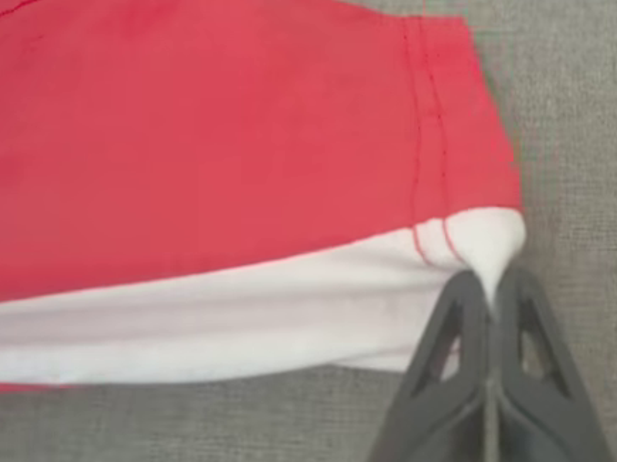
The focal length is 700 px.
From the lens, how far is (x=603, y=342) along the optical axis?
0.537ft

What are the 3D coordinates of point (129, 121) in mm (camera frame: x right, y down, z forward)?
(-52, -33, 237)

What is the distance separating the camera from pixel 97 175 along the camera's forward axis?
23.0cm

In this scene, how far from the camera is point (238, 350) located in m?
0.167

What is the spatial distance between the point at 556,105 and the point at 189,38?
12.1 cm

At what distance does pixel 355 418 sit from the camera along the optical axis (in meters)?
0.181

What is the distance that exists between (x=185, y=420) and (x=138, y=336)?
3.4cm

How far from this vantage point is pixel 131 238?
20.7 centimetres

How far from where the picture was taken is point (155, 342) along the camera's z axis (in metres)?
0.177

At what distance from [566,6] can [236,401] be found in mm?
154

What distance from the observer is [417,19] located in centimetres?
22.2

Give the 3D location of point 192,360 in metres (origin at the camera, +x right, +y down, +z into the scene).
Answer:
(-0.026, 0.031, 0.176)

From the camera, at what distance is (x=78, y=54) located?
0.261 m

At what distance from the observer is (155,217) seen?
21.0 centimetres

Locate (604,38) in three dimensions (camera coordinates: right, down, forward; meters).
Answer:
(0.088, -0.060, 0.199)
